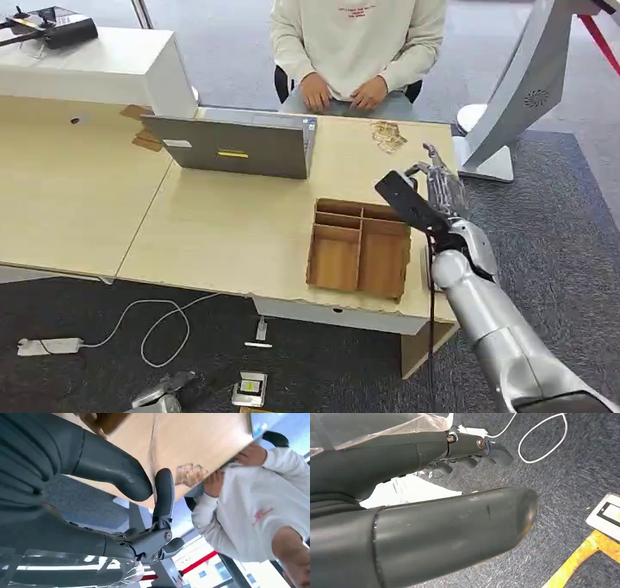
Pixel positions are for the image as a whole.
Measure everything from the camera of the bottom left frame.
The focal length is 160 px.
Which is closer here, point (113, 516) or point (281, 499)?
point (281, 499)

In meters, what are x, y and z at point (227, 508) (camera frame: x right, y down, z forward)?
(0.396, 0.037, 0.858)

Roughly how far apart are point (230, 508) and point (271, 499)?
19.1 centimetres

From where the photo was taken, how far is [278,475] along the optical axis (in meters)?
0.790

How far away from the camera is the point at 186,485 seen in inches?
22.86

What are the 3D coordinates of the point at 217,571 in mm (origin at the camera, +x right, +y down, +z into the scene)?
(1316, 1484, 3311)

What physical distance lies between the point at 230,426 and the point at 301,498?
1.963ft

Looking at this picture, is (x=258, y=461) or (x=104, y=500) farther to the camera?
(x=104, y=500)

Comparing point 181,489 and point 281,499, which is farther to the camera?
point 281,499

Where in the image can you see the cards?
[190,473]

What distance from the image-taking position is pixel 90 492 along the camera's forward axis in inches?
57.57

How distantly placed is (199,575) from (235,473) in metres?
3.253

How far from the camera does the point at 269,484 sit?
790mm

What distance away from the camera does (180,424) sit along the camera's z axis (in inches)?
14.29

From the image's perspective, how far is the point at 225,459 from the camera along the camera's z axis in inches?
21.48

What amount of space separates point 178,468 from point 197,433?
0.377 ft

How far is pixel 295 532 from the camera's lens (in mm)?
687

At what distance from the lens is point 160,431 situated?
356mm
